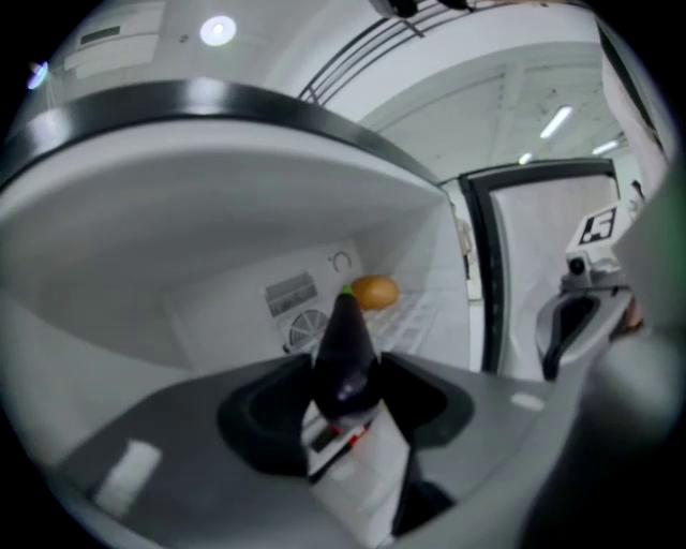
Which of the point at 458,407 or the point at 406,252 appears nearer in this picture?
the point at 458,407

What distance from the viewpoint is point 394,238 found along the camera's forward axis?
0.285 m

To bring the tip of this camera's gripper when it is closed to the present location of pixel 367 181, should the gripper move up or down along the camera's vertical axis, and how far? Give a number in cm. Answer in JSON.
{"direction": "up", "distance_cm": 10.4}

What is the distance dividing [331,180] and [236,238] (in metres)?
0.070

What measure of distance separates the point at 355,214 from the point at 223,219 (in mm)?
118

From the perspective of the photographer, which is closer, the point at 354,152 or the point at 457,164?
the point at 354,152

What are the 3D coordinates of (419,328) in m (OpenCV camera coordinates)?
(0.092, 0.067, 0.182)

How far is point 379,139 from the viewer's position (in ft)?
0.257

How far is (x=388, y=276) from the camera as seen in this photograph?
0.321 m

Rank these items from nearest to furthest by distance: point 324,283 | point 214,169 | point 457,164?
1. point 214,169
2. point 324,283
3. point 457,164

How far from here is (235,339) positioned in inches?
7.25

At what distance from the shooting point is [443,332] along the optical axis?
275 mm

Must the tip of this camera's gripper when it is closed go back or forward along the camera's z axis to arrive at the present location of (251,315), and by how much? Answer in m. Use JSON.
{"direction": "forward", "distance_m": 0.094}

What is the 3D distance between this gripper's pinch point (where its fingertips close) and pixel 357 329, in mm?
14

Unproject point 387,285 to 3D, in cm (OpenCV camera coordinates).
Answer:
(7.2, 1.9, 26.1)

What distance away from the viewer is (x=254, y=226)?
0.086 m

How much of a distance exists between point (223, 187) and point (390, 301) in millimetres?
263

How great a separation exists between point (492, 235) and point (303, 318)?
31.3cm

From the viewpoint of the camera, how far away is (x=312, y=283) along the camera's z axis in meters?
0.277

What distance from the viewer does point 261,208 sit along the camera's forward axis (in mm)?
67

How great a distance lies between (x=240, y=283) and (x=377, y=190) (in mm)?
205

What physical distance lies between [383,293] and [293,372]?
208 mm

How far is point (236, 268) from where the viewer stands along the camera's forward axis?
0.640 feet

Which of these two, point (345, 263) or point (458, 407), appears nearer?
point (458, 407)

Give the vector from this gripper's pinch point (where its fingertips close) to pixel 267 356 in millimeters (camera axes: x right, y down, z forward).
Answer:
(-121, 68, 99)

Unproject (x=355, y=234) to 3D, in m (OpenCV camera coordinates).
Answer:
(0.023, -0.083, 0.328)

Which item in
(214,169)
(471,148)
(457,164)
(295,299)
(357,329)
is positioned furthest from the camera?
(457,164)
